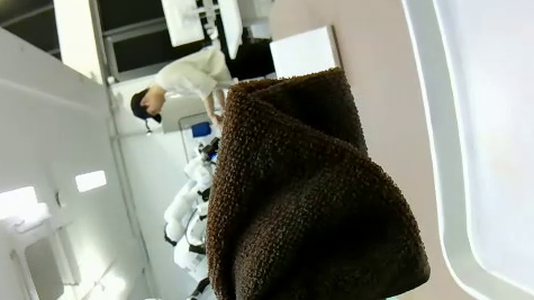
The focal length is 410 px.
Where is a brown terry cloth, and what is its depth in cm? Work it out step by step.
Pixel: (308, 208)
Edge pixels: (209, 272), (418, 229)
Apparent size = √((418 - 209)² + (272 - 229)²) = 213 px
True size ≈ 7.0 cm
Depth = focal length · true size / apparent size = 410 · 7.0 / 213 = 13.5 cm
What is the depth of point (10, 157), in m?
2.723
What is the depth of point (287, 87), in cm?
13.8
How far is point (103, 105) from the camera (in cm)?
538.4
